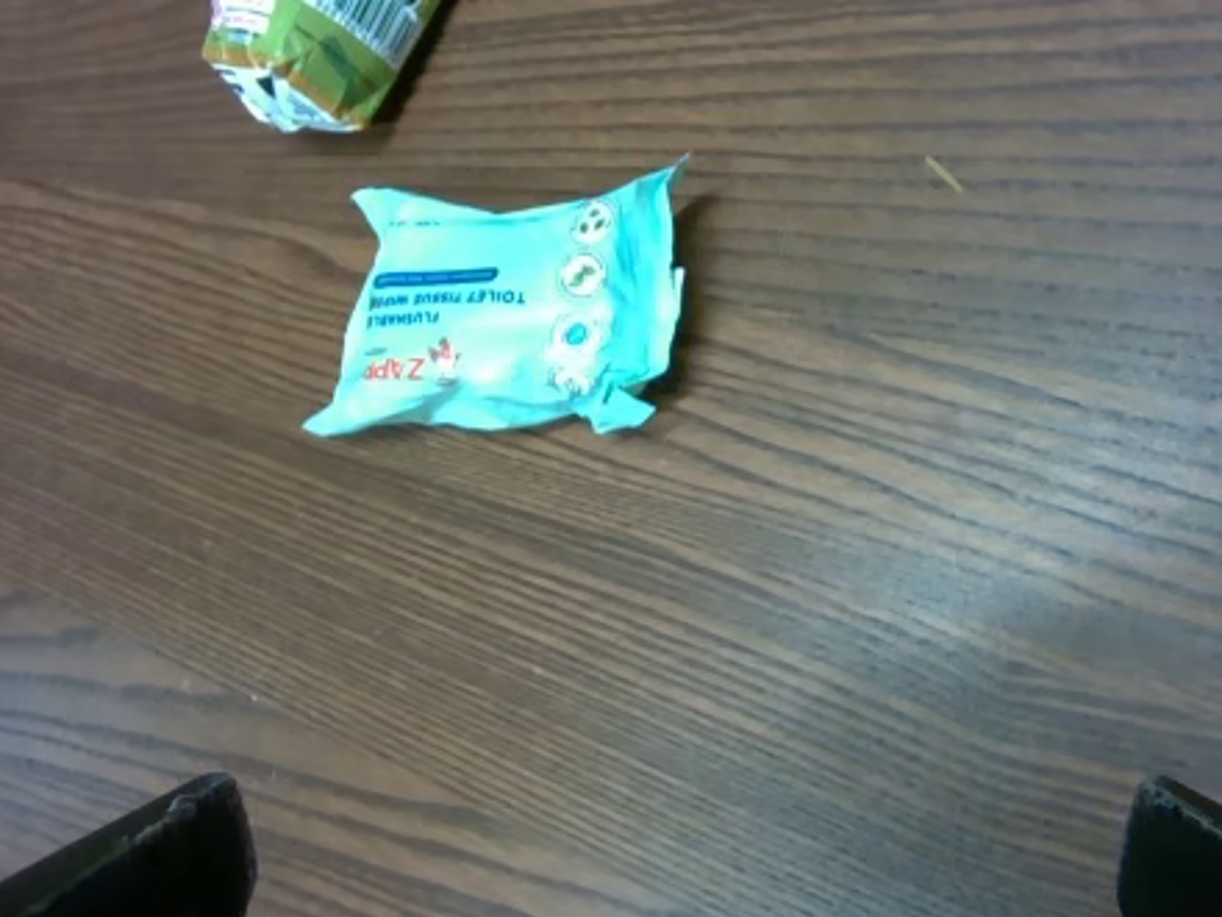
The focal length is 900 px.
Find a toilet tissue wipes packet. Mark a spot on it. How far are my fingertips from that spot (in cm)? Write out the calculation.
Where the fingertips would meet: at (678, 827), depth ~ 9.5 cm
Toilet tissue wipes packet: at (517, 307), depth ~ 25.2 cm
Ahead = object depth - fingertip depth = 25.2 - 9.5 = 15.7 cm
Right of the fingertips ~ -4.5 cm
Down from the fingertips ~ -8.8 cm
Distance = sqrt(ahead**2 + right**2 + down**2) = sqrt(15.7**2 + (-4.5)**2 + (-8.8)**2) = 18.6 cm
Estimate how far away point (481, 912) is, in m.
0.267
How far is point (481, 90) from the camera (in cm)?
30.0
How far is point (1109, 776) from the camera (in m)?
0.211
